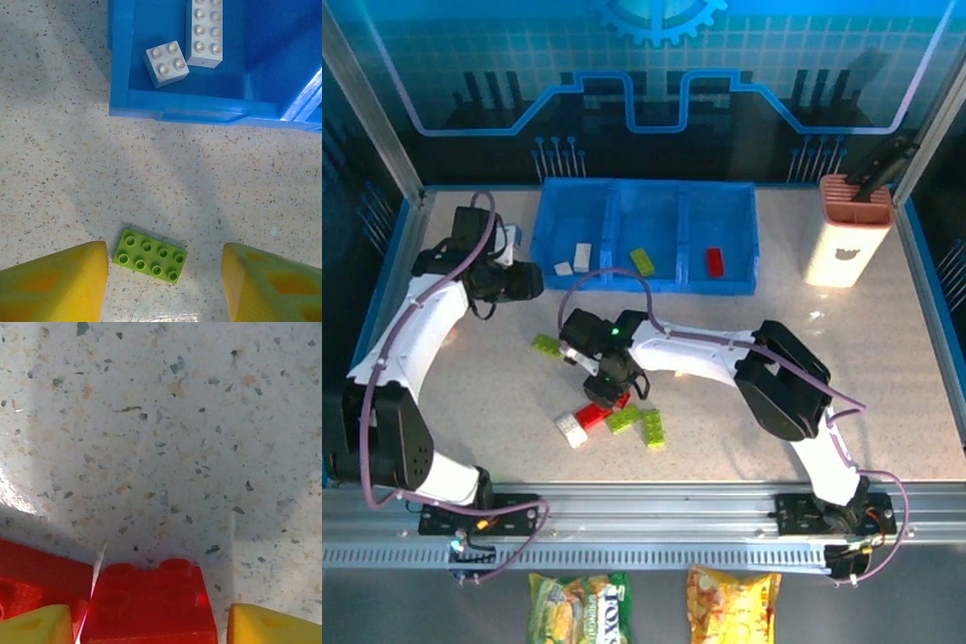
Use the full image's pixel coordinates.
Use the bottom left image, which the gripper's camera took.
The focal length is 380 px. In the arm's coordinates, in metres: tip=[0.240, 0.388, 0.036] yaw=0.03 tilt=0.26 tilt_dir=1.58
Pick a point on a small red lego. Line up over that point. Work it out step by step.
Small red lego: at (147, 633)
Spot straight below the gripper: (149, 623)
Offset right in the image ≈ -0.001 m
Offset up in the image ≈ 0.002 m
Image right, in the arm's axes = (cos(yaw), sin(yaw)) = (cos(0.03), sin(0.03)) = (1.000, 0.030)
Image up, in the arm's axes = (-sin(yaw), cos(yaw)) = (-0.030, 1.000)
Move = offset right * image right + offset up * image up = -0.001 * (1.000, 0.030) + 0.002 * (-0.030, 1.000) = (-0.001, 0.002) m
Target = tip + move = (0.240, 0.388) + (-0.001, 0.002) = (0.239, 0.390) m
Distance to move = sqrt((-0.001)^2 + 0.002^2) = 0.002 m
Already lined up (within 0.02 m)? 0.002 < 0.02, so yes
